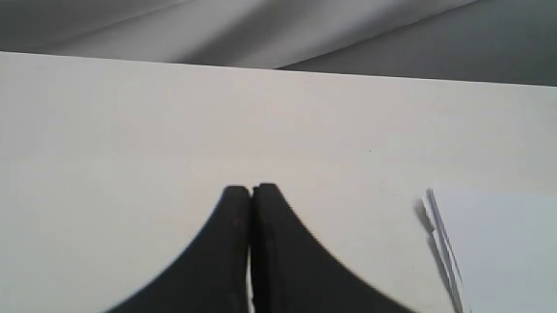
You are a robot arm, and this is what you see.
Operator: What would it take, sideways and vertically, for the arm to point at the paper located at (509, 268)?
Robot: 18.4 centimetres to the right; 15.1 centimetres down
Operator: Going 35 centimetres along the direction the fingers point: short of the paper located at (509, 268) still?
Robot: no
